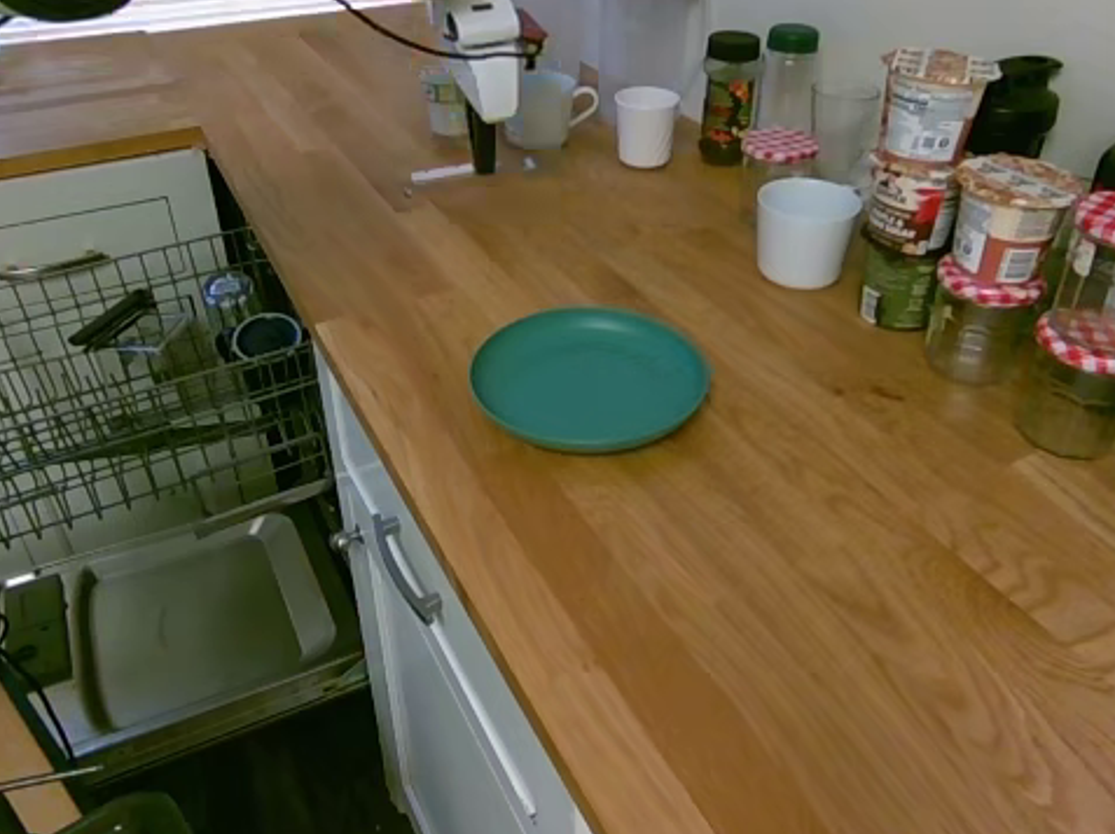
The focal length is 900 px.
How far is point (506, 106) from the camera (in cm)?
92.7
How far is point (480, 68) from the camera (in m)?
0.902
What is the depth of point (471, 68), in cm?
90.1
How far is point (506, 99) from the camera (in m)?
0.923
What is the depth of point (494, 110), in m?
0.925
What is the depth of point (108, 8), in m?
0.516
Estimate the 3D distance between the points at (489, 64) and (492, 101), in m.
0.037
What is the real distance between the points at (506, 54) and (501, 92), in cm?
3.7
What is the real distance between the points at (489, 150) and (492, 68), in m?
0.149
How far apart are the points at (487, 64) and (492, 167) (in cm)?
17.5
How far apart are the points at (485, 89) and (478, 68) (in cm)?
2.2
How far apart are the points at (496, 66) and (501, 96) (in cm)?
3.1
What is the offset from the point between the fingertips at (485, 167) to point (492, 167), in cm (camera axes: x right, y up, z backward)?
0.9, -0.2, 0.9
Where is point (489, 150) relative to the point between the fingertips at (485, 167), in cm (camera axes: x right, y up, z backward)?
0.8, 1.4, 2.6
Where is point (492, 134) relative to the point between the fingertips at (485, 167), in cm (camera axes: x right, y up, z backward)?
1.1, 3.0, 4.1
